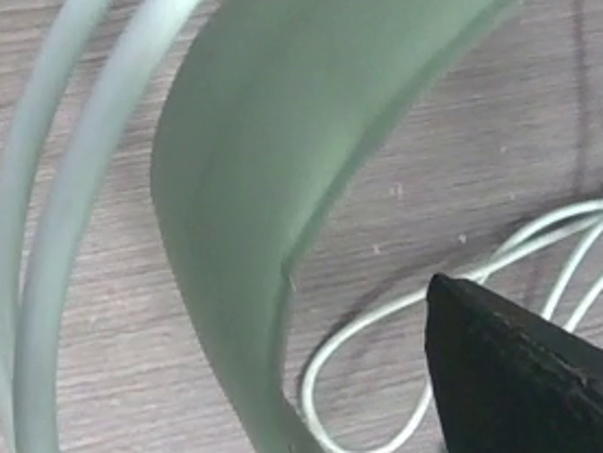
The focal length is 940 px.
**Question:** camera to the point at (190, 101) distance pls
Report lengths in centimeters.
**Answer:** 15.3 centimeters

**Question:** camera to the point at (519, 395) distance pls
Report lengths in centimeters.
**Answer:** 11.3 centimeters

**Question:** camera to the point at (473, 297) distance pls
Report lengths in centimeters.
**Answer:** 13.3 centimeters

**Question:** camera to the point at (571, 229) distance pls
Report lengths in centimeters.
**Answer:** 38.5 centimeters

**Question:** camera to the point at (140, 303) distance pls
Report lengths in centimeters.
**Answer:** 33.8 centimeters

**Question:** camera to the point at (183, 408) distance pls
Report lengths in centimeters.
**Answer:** 35.1 centimeters

